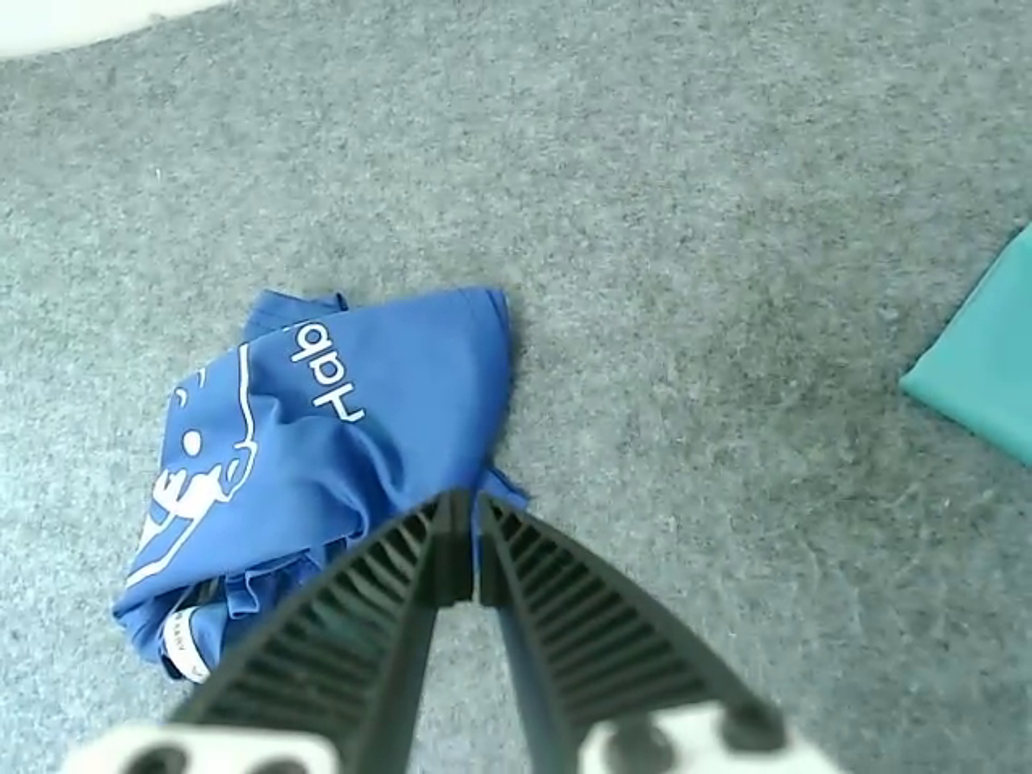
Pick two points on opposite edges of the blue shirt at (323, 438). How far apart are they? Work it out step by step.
Real span ≈ 19.2 cm
Edge pixels: (141, 537), (512, 336)
Span in the image = √((512 - 141)² + (537 - 336)²) = 422 px
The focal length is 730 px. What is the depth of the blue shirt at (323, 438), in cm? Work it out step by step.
Distance = focal length × real span / span in the image = 730 × 19.2 / 422 = 33.2 cm
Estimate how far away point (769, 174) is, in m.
0.345
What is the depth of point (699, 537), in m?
0.308
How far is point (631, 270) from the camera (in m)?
0.348
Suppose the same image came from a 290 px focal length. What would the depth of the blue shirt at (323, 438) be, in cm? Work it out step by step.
Distance = focal length × real span / span in the image = 290 × 19.2 / 422 = 13.2 cm
